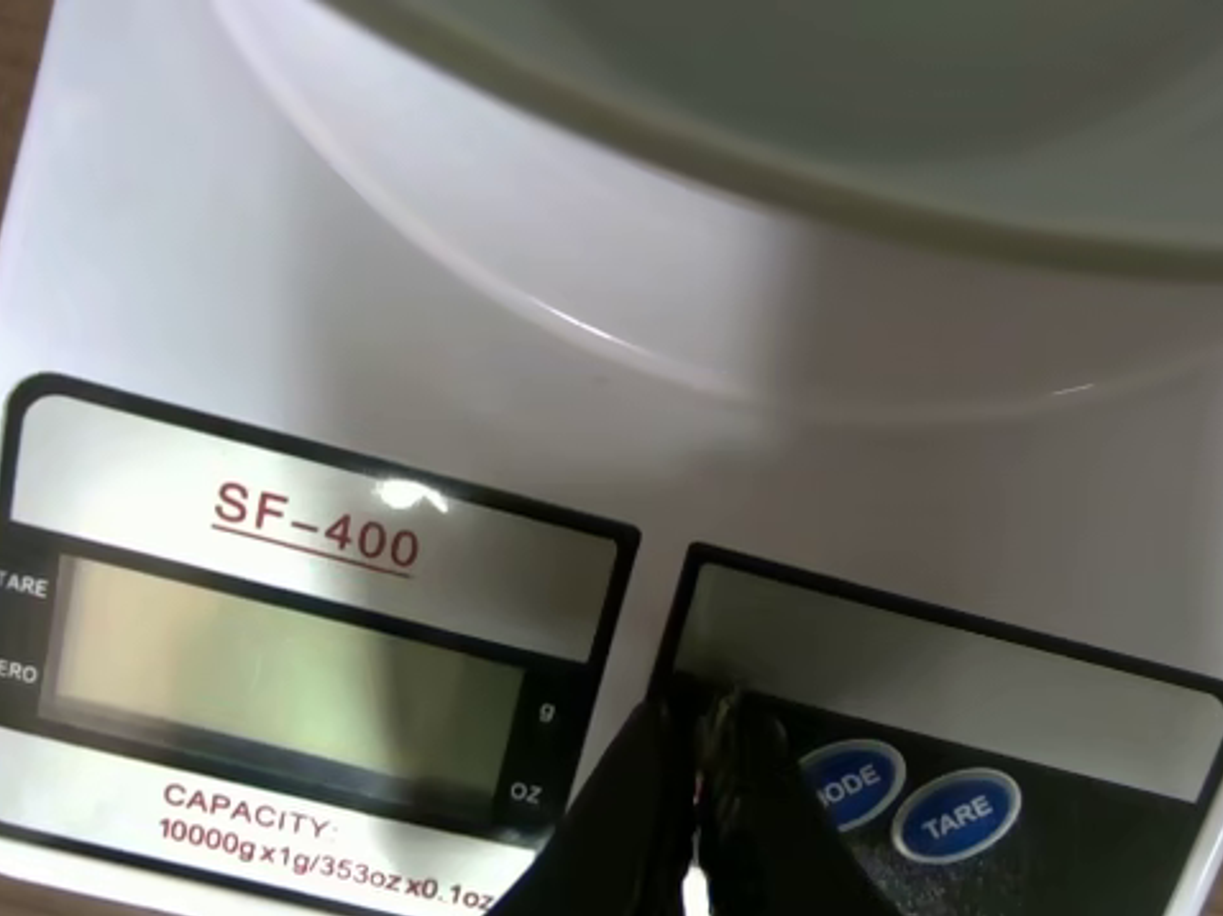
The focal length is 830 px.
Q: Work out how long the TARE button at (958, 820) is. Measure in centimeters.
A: Roughly 1.6 centimeters at its longest.
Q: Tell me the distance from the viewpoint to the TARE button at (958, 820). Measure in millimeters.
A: Roughly 97 millimeters from the viewpoint.
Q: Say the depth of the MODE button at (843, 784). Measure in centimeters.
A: Looks like 9.6 centimeters.
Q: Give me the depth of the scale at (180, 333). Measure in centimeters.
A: It's 8.7 centimeters away.
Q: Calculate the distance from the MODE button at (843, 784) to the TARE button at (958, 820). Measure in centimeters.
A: Around 1.5 centimeters.
